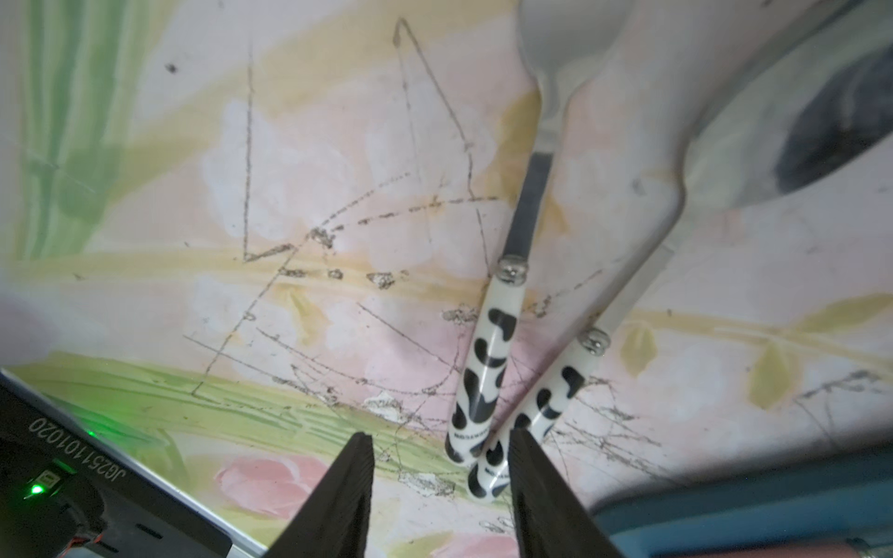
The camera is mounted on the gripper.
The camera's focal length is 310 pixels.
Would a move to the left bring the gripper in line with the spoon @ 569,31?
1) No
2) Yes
1)
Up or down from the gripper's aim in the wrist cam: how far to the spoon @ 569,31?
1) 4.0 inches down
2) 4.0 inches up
2)
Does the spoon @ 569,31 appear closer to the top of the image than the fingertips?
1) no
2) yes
2)
